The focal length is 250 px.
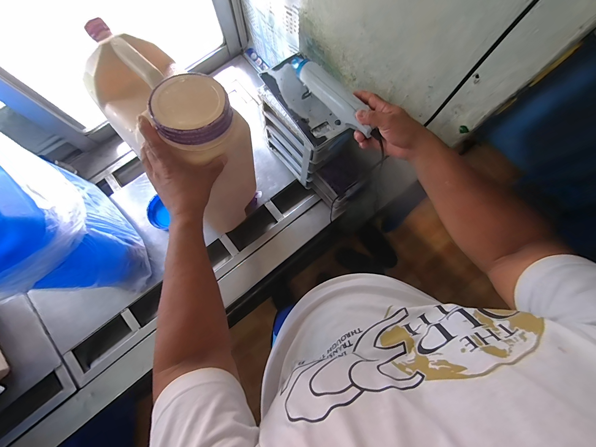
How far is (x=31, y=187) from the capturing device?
19.35 inches

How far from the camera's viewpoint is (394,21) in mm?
402

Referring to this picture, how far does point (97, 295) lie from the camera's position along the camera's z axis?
793 millimetres

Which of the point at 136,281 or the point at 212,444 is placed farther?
the point at 136,281

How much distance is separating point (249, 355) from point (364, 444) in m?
1.17

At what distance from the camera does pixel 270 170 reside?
862mm

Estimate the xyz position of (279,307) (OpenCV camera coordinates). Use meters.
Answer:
(-0.101, 0.451, 1.362)

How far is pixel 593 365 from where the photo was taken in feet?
0.57

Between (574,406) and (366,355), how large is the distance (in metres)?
0.15

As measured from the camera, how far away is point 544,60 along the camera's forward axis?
0.957ft

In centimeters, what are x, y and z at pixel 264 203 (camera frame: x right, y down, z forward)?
(-10.8, -6.4, 82.8)

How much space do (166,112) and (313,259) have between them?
1.16 metres

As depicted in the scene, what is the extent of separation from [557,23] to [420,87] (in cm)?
18.6

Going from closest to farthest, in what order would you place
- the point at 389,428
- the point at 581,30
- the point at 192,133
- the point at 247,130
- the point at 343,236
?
the point at 389,428 → the point at 581,30 → the point at 192,133 → the point at 247,130 → the point at 343,236

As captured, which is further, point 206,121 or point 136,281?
point 136,281

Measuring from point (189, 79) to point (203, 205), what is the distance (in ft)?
0.67

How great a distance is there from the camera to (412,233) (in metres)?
1.40

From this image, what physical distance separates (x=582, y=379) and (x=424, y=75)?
42.8 centimetres

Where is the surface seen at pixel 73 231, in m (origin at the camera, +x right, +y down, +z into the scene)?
(-0.447, 0.016, 0.507)

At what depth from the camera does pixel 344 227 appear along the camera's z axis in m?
1.44

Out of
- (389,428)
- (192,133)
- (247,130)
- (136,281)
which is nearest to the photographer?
(389,428)

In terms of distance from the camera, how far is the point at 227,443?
20.6 centimetres

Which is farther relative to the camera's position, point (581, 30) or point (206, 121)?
point (206, 121)
